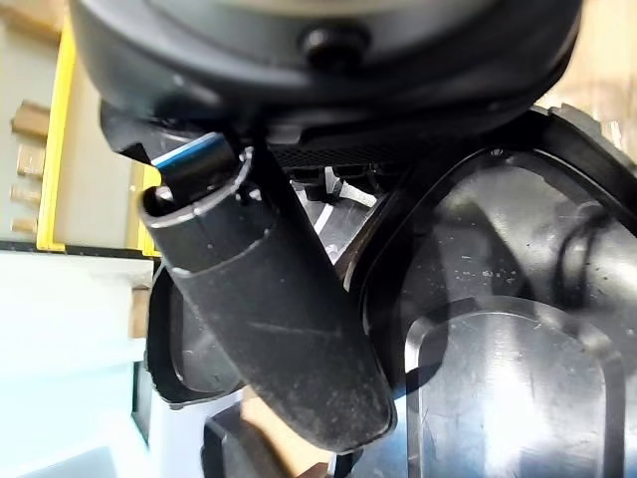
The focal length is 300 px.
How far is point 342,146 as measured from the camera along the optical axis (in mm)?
67

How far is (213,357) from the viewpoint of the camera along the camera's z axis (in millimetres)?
235

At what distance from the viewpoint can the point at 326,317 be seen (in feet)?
0.24

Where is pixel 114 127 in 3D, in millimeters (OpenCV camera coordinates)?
(-39, -23, 58)

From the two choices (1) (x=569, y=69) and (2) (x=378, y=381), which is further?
(1) (x=569, y=69)

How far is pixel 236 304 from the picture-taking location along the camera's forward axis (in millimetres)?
66

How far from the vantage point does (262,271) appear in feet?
0.21

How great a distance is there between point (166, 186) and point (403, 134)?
49 mm

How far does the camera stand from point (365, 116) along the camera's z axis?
2.11 inches

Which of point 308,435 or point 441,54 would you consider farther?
point 308,435

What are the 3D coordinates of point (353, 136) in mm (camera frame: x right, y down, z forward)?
(8, -23, 61)

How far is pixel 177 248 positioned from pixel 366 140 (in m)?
0.04

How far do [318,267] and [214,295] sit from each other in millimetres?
24

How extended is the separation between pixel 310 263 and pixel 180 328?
0.22 metres

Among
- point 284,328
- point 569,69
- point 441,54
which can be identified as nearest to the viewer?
point 441,54

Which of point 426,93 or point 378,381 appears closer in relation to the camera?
point 426,93

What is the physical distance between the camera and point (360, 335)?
83 mm

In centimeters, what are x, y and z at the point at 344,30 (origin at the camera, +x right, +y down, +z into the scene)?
(0.4, -3.0, 4.2)

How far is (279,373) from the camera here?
0.07 m

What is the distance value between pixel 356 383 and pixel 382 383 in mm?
12

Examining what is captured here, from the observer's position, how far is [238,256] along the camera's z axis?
62 millimetres

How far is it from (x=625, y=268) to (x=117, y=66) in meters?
0.16

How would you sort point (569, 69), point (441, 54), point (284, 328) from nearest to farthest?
point (441, 54) → point (284, 328) → point (569, 69)
